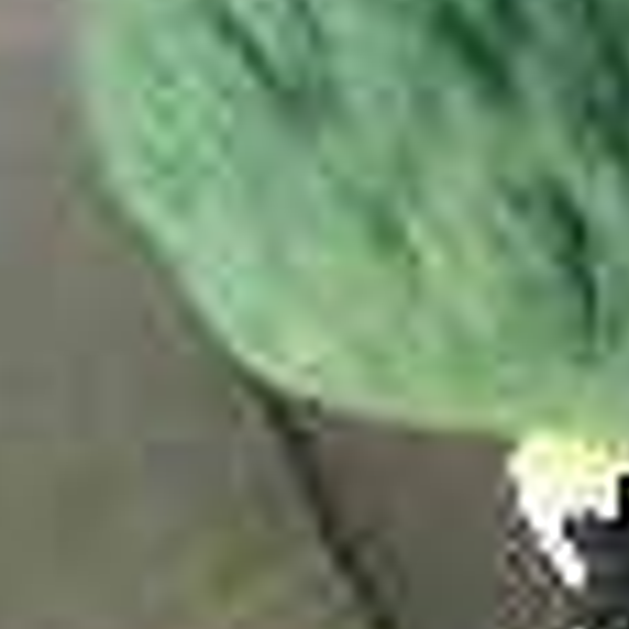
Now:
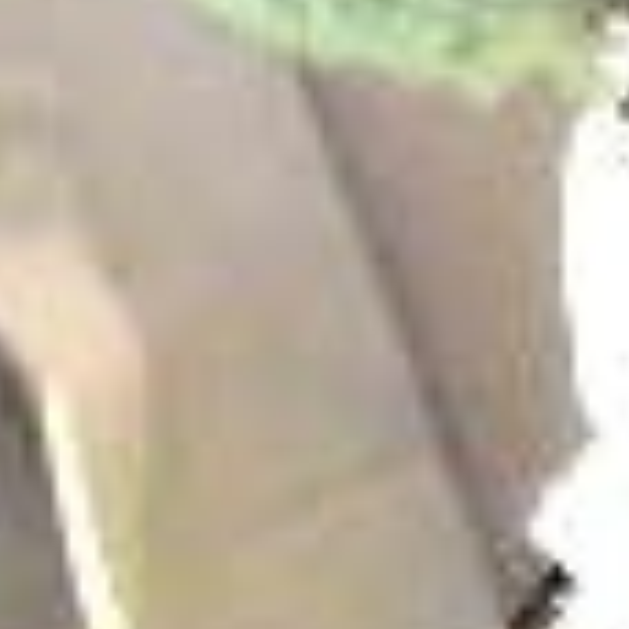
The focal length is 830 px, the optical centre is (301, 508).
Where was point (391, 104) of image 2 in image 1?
hidden
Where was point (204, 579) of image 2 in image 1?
out of view
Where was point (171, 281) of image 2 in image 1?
out of view
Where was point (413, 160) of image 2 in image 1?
hidden
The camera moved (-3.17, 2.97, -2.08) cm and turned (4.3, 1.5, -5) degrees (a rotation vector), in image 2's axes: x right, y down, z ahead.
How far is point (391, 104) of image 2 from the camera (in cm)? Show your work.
In image 1: hidden, so can't triangulate
Depth ~ 17.7 cm
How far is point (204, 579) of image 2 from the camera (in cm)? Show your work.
In image 1: out of view, so can't triangulate
Depth ~ 12.3 cm
